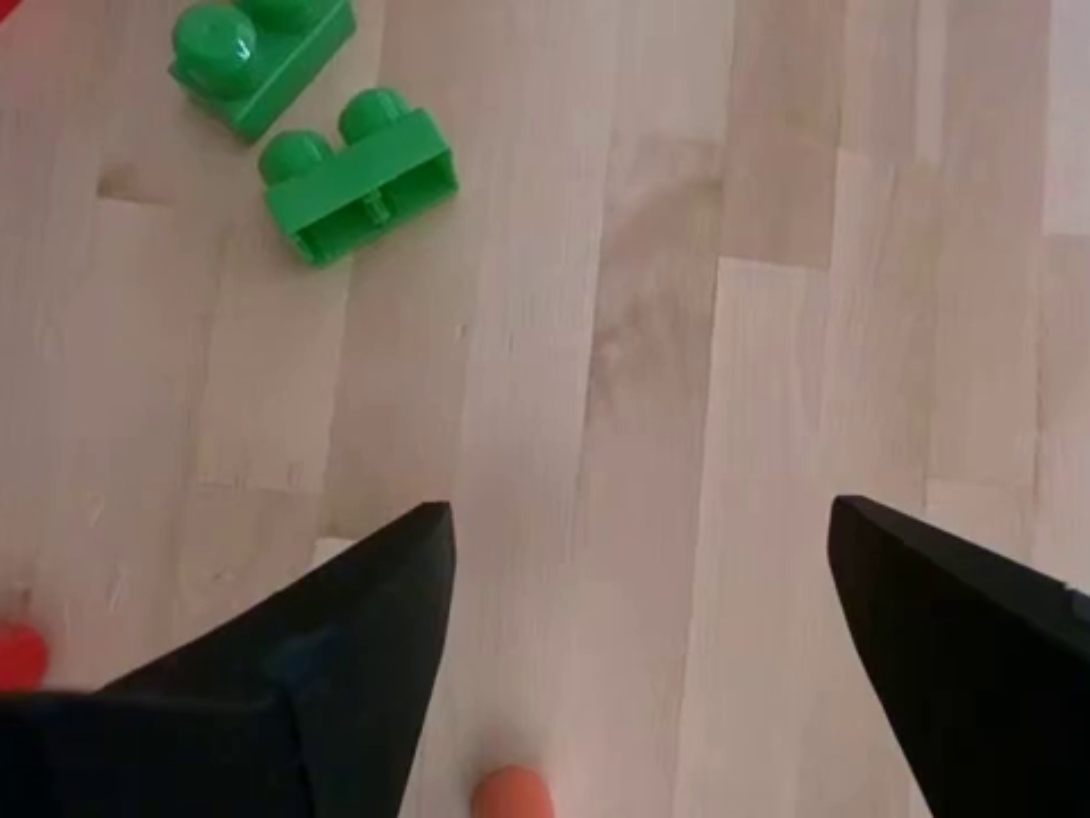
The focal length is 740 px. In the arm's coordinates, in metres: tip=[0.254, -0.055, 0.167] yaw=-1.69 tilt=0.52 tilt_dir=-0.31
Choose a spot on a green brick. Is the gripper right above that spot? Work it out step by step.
Green brick: pixel (346, 194)
Spot straight below the gripper: (541, 526)
Error right in the image ≈ -0.069 m
Error up in the image ≈ 0.109 m
Image right, in the arm's axes = (cos(yaw), sin(yaw)) = (cos(-1.69), sin(-1.69)) = (-0.119, -0.993)
Image up, in the arm's axes = (-sin(yaw), cos(yaw)) = (0.993, -0.119)
Move = error right * image right + error up * image up = -0.069 * (-0.119, -0.993) + 0.109 * (0.993, -0.119) = (0.116, 0.056) m
New position = tip + move = (0.254, -0.055) + (0.116, 0.056) = (0.370, 0.001) m
Length of the move = sqrt(0.116^2 + 0.056^2) = 0.129 m
Lined up (within 0.02 m)? 0.129 >= 0.02, so no
